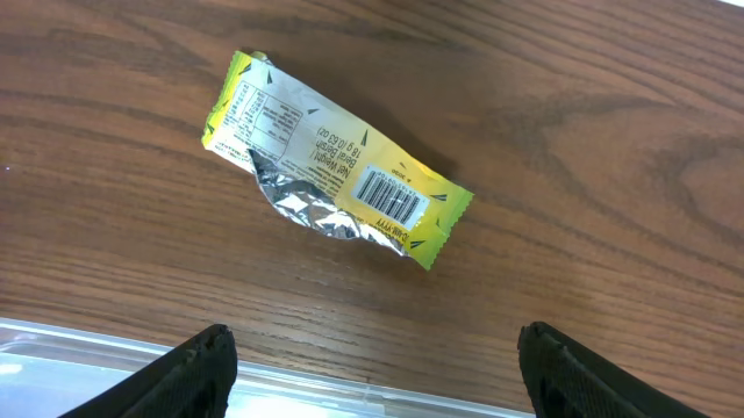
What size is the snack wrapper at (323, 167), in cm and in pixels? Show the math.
Real size ≈ 13.0 cm
Edge pixels: (218, 97), (441, 247)
Size in pixels = √((441 - 218)² + (247 - 97)²) = 269 px
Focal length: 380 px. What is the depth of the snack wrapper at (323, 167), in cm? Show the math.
Depth = focal length × real size / size in pixels = 380 × 13.0 / 269 = 18.4 cm
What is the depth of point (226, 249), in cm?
19.0
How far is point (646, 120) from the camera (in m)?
0.208
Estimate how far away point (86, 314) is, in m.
0.185
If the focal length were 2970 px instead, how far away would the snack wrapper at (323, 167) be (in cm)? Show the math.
Depth = focal length × real size / size in pixels = 2970 × 13.0 / 269 = 143.5 cm
